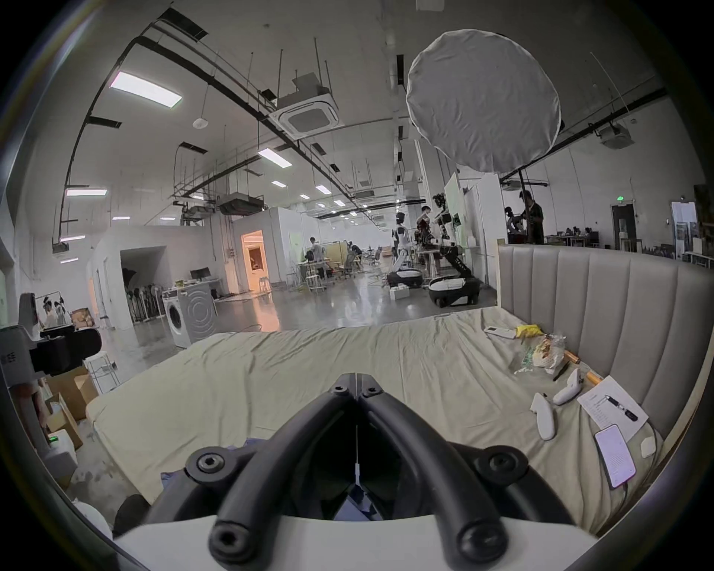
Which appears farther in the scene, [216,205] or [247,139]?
[216,205]

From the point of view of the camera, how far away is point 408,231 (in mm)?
4331

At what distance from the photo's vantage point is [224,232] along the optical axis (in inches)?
265.99

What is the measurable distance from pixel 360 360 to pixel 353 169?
27.030ft

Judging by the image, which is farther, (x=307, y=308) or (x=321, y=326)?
(x=307, y=308)

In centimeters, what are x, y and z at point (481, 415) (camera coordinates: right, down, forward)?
(29.9, 31.2, 38.7)

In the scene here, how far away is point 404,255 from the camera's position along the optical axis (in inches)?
162.14

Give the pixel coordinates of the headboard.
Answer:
(602,308)

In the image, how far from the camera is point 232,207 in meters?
6.124

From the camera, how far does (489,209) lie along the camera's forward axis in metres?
2.555

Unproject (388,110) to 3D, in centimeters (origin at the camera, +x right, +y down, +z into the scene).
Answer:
(93.7, -520.8, 484.0)

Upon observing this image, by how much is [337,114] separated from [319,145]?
4267 millimetres

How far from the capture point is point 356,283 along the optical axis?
5.811 metres

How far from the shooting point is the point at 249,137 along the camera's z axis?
4849 millimetres

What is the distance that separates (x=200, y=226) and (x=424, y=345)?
28.200 feet

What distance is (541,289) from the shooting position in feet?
2.038

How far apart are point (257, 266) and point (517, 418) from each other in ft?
26.805

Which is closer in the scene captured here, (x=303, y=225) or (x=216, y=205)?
(x=216, y=205)
